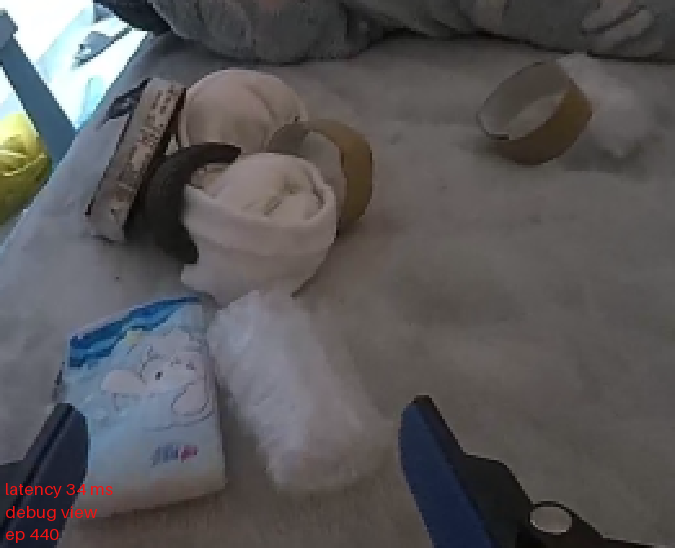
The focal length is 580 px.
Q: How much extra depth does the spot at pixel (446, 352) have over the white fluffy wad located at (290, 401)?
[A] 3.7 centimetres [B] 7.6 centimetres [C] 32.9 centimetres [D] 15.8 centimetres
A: [A]
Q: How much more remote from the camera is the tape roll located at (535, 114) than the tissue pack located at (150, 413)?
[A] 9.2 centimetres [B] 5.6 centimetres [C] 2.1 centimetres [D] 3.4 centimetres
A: [A]
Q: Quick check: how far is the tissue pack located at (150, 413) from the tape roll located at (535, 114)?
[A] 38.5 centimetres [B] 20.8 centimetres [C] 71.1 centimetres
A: [B]
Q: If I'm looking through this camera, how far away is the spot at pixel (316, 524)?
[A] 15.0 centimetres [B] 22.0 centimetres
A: [A]
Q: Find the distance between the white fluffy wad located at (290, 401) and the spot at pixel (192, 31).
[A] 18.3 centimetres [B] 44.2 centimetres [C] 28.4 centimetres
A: [C]
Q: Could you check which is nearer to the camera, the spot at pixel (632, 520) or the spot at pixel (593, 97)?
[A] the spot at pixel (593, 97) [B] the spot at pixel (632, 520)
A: [B]
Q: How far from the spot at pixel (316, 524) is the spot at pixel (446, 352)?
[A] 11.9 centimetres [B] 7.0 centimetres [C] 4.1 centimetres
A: [B]
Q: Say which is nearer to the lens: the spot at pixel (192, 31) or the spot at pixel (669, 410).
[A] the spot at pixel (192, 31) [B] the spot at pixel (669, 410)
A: [B]
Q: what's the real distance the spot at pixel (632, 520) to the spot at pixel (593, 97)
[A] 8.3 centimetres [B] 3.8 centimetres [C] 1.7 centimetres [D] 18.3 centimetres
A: [D]
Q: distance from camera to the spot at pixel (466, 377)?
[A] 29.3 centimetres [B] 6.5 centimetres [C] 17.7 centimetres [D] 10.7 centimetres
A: [C]
